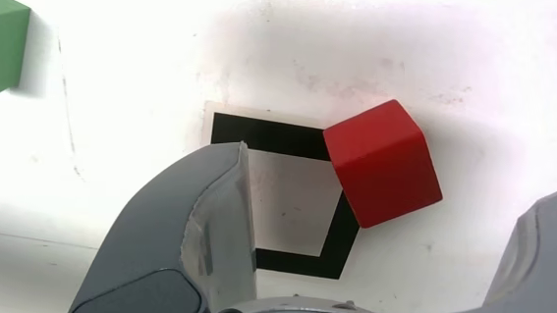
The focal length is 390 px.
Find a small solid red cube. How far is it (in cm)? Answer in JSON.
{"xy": [377, 147], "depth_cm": 16.9}
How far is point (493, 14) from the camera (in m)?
0.17
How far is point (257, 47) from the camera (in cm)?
18.4
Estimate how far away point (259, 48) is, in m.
0.18
